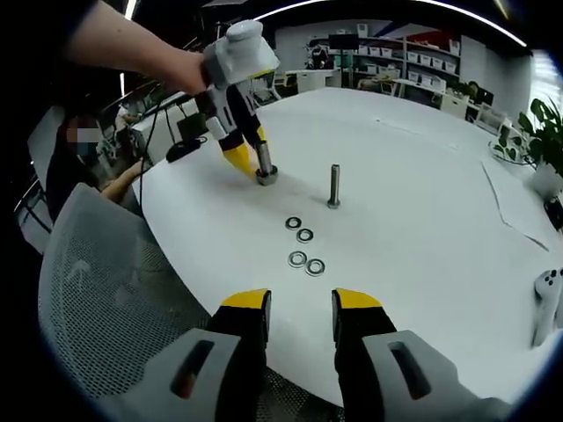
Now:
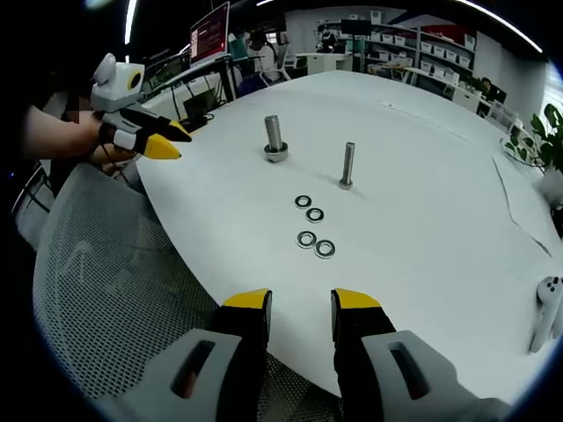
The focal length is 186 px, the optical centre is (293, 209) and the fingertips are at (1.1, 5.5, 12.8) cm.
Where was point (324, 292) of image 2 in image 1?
[319, 305]
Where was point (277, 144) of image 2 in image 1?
[267, 167]
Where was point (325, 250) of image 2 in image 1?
[315, 268]
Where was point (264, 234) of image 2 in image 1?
[257, 255]
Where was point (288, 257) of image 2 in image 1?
[280, 276]
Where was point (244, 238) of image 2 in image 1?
[237, 260]
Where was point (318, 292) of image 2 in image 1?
[313, 307]
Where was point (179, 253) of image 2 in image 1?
[177, 274]
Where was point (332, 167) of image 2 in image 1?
[320, 187]
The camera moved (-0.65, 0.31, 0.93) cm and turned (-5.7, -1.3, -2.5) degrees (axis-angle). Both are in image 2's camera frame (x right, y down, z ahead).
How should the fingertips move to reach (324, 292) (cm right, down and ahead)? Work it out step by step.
Same point in image 1: (319, 305)
Lens distortion: small
Without the rotation = (319, 305) rotated by (5.7, 1.3, 2.5) degrees = (318, 284)
Shift in y = 284 − 292 = -8 px, too small to triangulate
Estimated depth ≈ 14.9 cm
Right of the camera ≈ 2.7 cm
Down from the camera ≈ 7.2 cm
From the fingertips = (right, down, depth) − fingertips = (2.7, 7.2, 14.9) − (1.1, 5.5, 12.8) = (1.6, 1.7, 2.1) cm
Between the fingers? no
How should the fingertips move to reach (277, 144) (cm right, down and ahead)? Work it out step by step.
Same point in image 1: (267, 167)
Lens distortion: small
Without the rotation = (267, 167) rotated by (5.7, 1.3, 2.5) degrees = (273, 146)
Shift in x = 273 − 277 = -4 px, too small to triangulate
Estimated depth ≈ 25.9 cm
Right of the camera ≈ -2.3 cm
Down from the camera ≈ -9.5 cm
From the fingertips = (right, down, depth) − fingertips = (-2.3, -9.5, 25.9) − (1.1, 5.5, 12.8) = (-3.4, -15.0, 13.1) cm
Between the fingers? no
